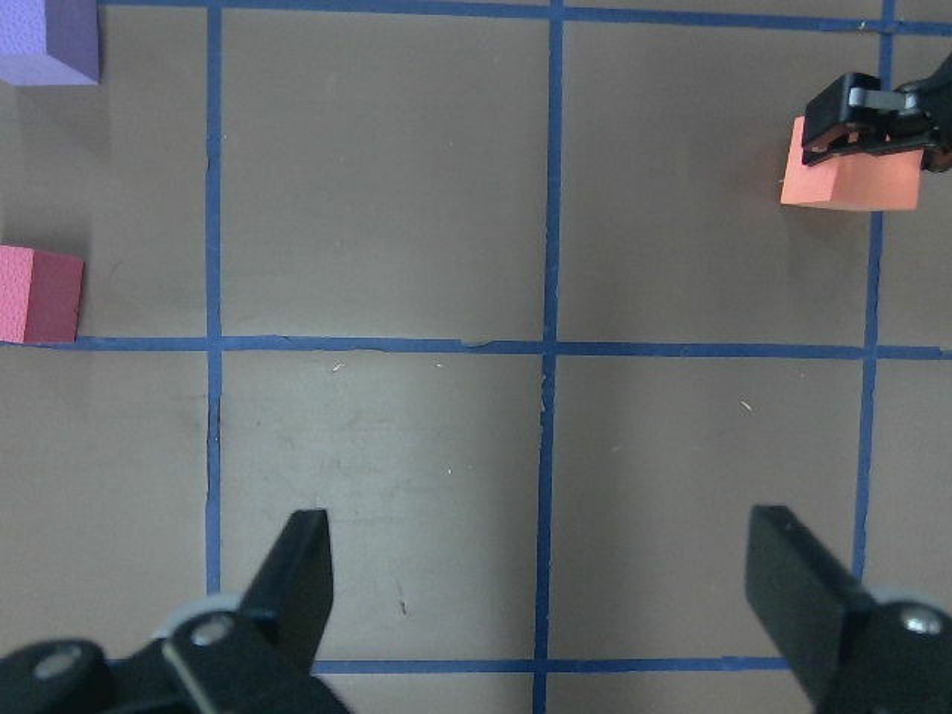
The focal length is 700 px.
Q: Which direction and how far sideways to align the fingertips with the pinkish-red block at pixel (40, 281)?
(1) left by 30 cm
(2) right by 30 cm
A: 1
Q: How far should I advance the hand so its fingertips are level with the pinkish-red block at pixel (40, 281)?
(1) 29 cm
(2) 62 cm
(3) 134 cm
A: 1
